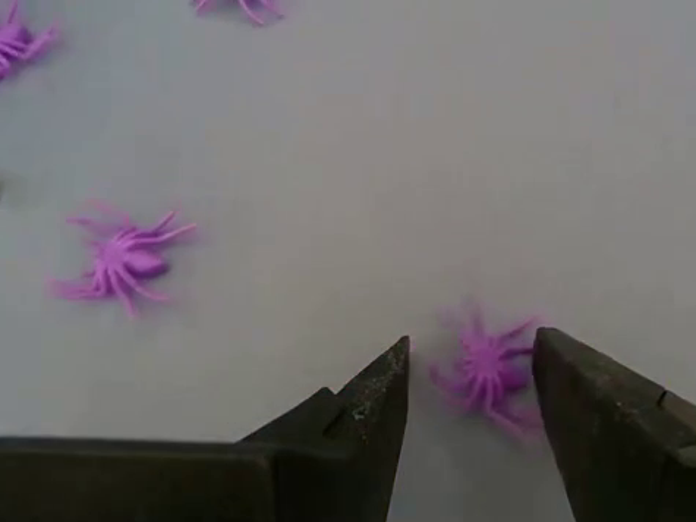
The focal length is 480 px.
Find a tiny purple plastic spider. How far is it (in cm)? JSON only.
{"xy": [490, 379], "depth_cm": 10.5}
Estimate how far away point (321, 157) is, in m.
0.13
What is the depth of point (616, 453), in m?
0.07
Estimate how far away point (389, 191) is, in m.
0.12
